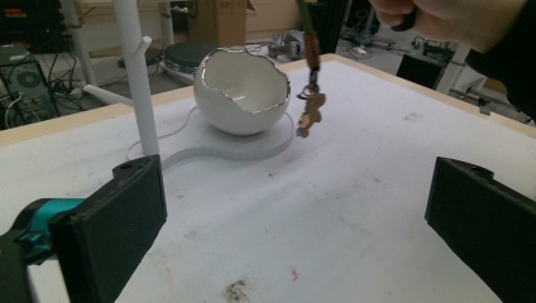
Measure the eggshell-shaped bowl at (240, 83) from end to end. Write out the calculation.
True span ≈ 12.5 cm
Edge pixels: (197, 70), (283, 113)
Apparent span = √((283 − 197)² + (113 − 70)²) = 96 px
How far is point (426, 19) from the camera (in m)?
0.272
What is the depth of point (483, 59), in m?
0.275
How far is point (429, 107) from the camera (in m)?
0.604
